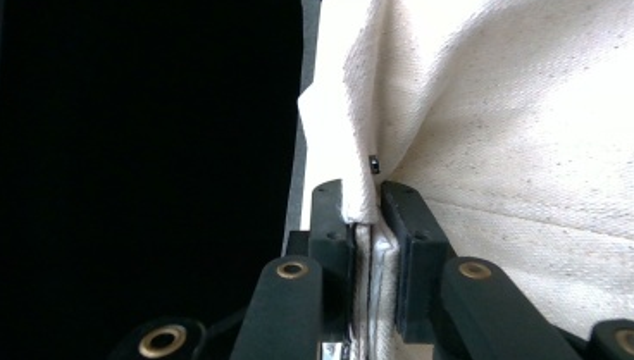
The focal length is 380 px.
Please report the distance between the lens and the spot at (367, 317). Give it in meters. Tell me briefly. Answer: The estimated depth of the spot at (367, 317) from the camera is 0.089m.
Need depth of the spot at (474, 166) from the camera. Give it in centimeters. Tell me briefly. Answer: From the lens, the spot at (474, 166) is about 16.4cm away.
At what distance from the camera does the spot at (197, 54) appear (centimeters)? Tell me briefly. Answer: The distance from the camera to the spot at (197, 54) is 109.6cm.
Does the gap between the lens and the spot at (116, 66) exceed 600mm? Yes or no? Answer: yes
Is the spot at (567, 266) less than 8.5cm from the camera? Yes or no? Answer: no
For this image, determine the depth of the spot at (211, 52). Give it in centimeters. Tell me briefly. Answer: The camera is separated from the spot at (211, 52) by 112.3cm.
